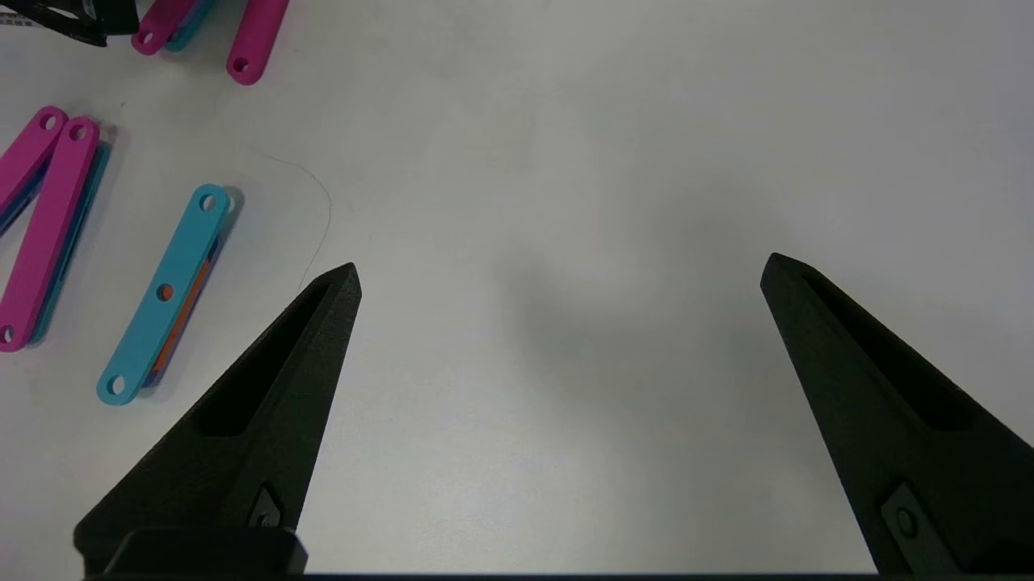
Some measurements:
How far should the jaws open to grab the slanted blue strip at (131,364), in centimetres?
About 2.0 cm across.
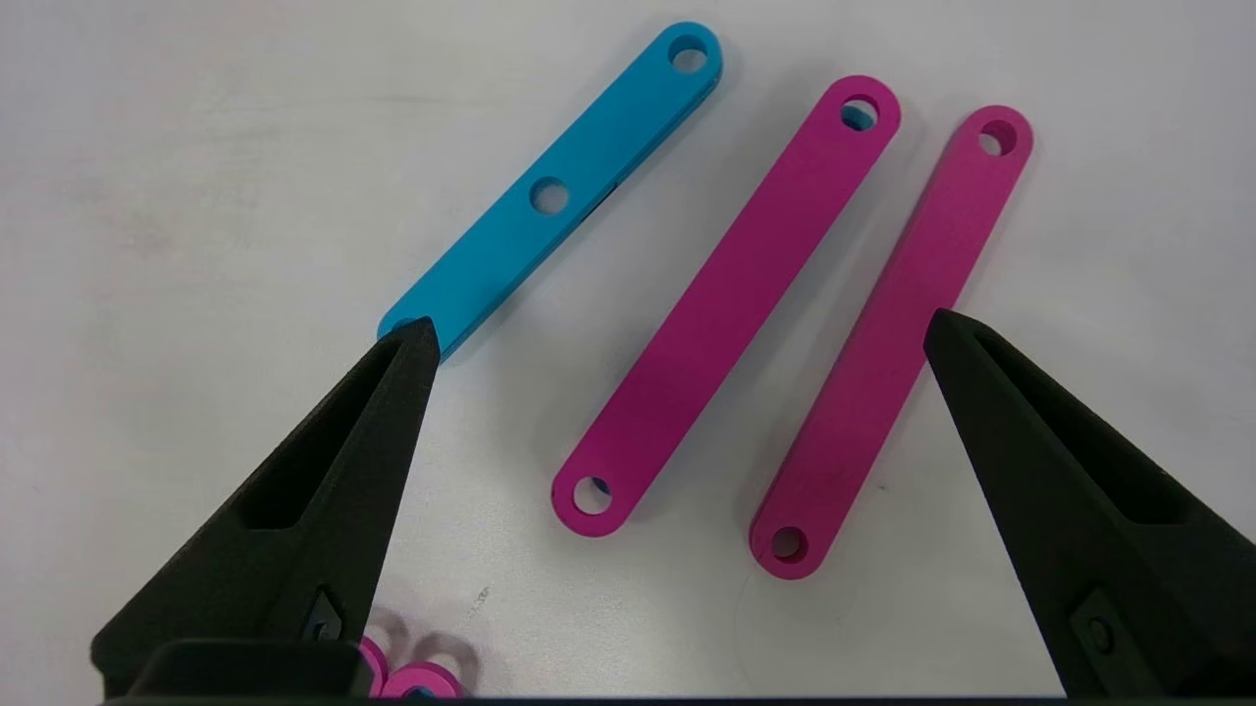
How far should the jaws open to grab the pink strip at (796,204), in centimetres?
About 1.9 cm across.
